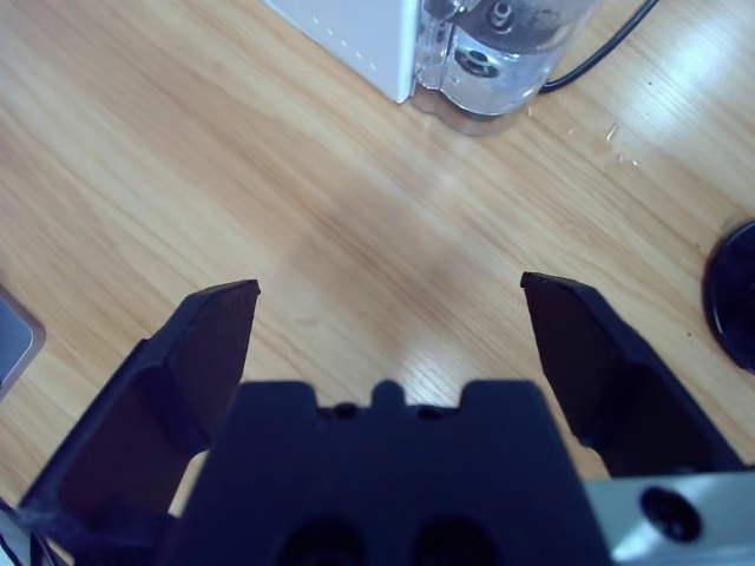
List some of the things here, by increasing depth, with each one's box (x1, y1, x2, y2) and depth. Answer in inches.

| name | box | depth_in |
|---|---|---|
| clear plastic container | [415, 0, 603, 118] | 6.8 |
| gray smartphone | [0, 287, 45, 400] | 8.7 |
| black round lid | [703, 221, 755, 373] | 8.9 |
| black cable | [539, 0, 659, 94] | 9.3 |

